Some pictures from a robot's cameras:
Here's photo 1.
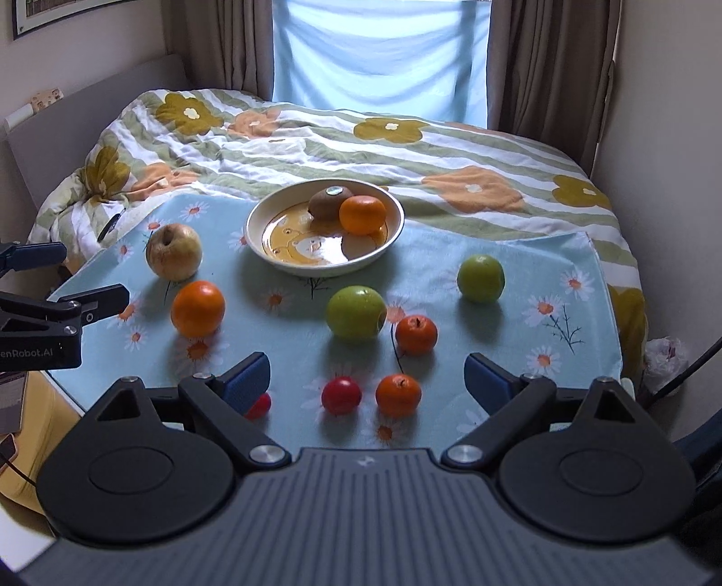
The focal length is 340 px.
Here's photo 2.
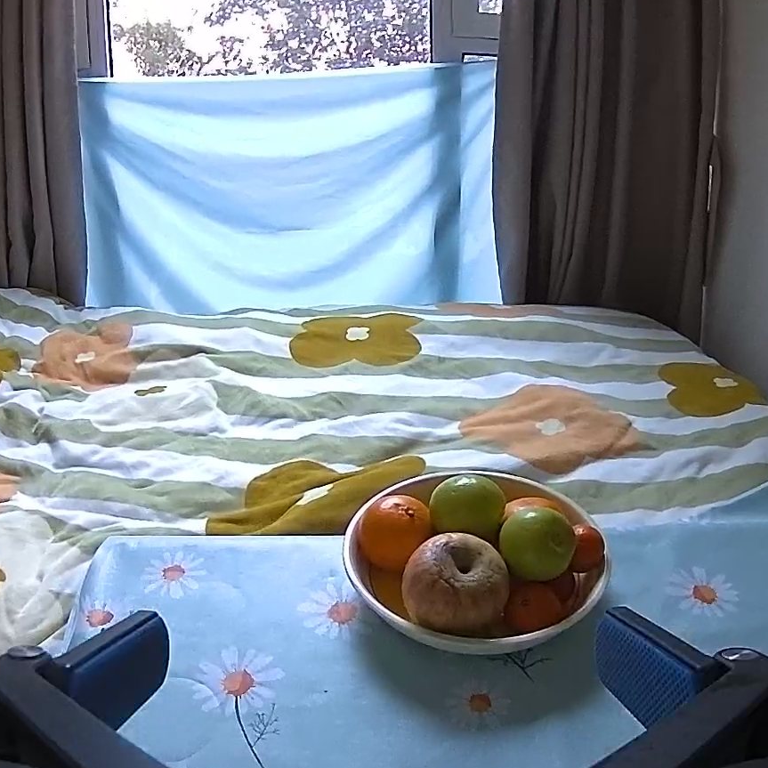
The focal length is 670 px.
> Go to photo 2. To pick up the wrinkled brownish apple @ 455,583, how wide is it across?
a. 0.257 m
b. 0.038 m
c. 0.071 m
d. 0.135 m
c.
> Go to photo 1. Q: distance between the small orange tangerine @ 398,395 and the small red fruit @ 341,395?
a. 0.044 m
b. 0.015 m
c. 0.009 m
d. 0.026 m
a.
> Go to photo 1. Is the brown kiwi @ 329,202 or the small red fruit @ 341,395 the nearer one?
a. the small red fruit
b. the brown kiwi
a.
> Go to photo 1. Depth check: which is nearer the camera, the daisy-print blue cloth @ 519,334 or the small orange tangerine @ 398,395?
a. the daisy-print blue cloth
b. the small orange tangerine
b.
